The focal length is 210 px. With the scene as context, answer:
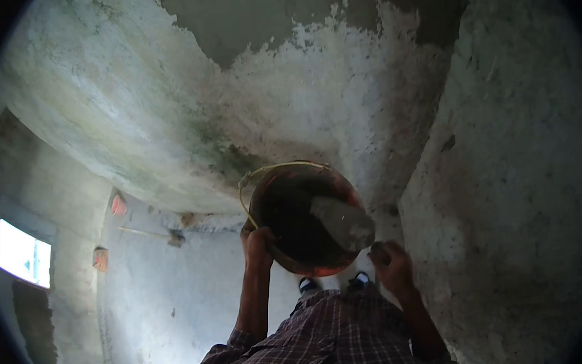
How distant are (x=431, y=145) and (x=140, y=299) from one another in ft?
8.786

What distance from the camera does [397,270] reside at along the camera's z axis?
0.371 metres

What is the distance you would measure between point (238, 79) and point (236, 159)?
403 millimetres

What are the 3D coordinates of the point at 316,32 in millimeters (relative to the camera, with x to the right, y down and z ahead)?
(51, -314, 355)

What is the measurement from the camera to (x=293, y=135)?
0.691m

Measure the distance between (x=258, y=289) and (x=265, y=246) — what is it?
0.091 metres

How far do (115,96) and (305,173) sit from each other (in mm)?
687

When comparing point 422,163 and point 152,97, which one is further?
point 422,163

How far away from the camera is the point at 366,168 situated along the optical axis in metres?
0.862

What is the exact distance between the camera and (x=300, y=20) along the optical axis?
33.2 cm

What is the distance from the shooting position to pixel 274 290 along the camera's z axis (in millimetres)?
1303

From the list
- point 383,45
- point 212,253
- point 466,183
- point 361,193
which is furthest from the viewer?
point 212,253

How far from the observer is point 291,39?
376 millimetres

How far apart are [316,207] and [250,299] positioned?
9.53 inches

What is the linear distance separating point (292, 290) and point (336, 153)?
988 millimetres

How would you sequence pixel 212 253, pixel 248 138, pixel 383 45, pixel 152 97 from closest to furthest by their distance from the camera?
pixel 383 45
pixel 152 97
pixel 248 138
pixel 212 253

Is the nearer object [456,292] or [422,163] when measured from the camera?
[456,292]

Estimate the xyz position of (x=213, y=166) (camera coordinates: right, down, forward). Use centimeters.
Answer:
(-35.0, -7.2, 90.7)

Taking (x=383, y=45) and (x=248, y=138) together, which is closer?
(x=383, y=45)

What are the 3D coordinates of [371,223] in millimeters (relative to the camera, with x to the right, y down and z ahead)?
(173, 90, 425)

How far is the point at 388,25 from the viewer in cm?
31.0

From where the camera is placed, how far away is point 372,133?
2.121 ft

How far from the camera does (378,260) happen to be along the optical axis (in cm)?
40.4
